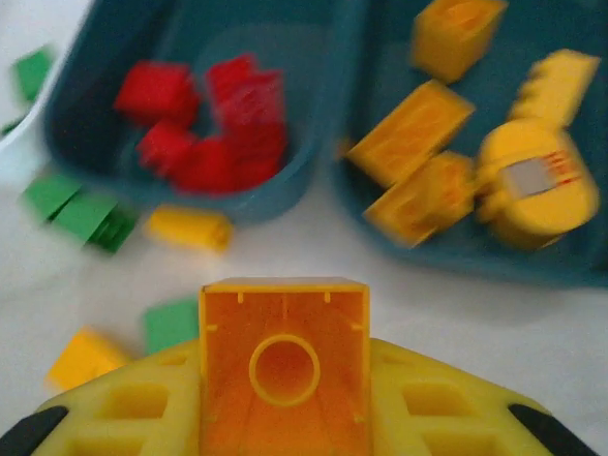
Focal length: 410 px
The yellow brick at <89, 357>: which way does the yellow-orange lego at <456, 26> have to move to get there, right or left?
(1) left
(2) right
1
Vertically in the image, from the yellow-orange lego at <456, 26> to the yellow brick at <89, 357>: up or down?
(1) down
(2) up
1
